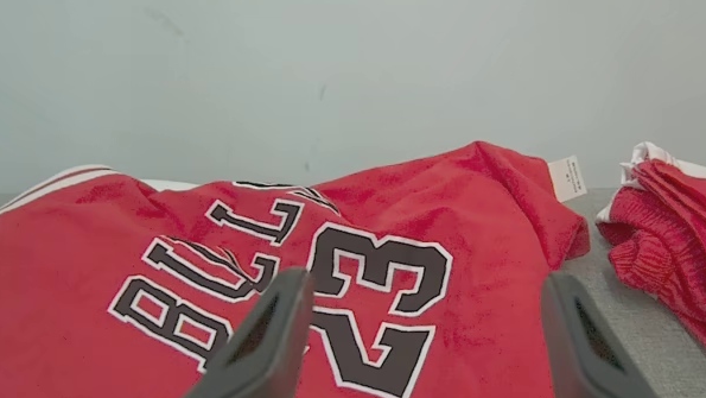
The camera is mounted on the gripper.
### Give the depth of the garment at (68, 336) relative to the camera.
0.258 m.

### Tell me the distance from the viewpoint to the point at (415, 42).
0.631 m.

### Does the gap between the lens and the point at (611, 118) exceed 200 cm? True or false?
False.

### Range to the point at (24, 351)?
0.252 m.

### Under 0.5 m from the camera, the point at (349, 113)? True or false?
False.

